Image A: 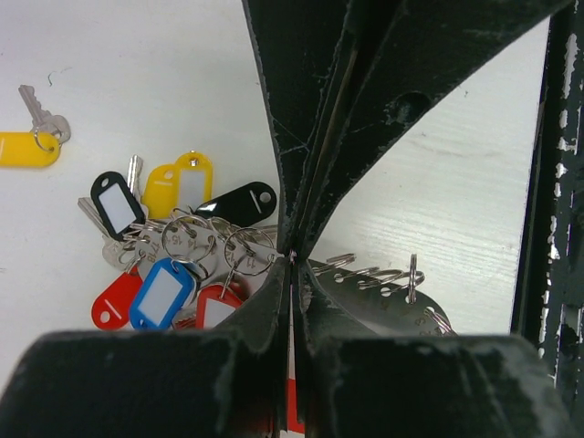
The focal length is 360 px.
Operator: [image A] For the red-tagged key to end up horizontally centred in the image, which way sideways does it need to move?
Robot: right
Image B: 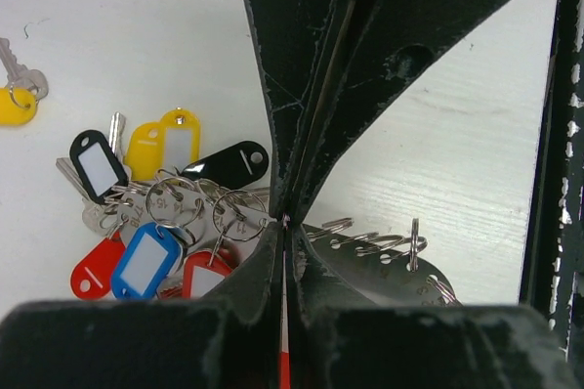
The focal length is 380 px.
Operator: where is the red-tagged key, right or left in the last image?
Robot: left
